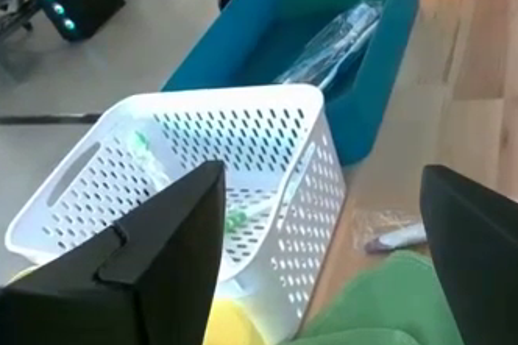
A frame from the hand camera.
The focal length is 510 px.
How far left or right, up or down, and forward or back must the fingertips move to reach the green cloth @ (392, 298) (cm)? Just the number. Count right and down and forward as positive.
+5.0, +14.4, +13.3
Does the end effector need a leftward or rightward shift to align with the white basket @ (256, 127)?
left
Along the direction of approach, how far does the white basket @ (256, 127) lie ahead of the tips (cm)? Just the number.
24.5
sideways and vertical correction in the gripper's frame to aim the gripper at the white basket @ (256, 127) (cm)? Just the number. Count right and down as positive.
-3.2, +8.5
